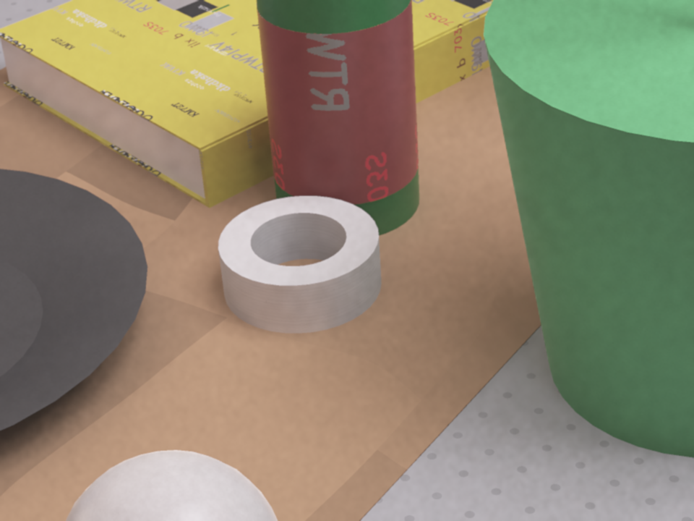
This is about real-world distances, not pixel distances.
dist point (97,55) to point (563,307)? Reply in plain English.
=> As the crow flies, point (97,55) to point (563,307) is 26.4 cm.
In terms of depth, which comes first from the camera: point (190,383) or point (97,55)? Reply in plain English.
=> Of point (97,55) and point (190,383), the one nearer the lens is point (190,383).
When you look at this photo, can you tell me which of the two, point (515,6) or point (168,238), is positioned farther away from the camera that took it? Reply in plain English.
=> Checking point (515,6) against point (168,238), the farther from the camera turns out to be point (168,238).
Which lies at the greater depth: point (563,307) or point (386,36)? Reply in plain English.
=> Of the two, point (563,307) and point (386,36), the farther is point (386,36).
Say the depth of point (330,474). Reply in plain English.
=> The distance between the lens and point (330,474) is 45.2 cm.
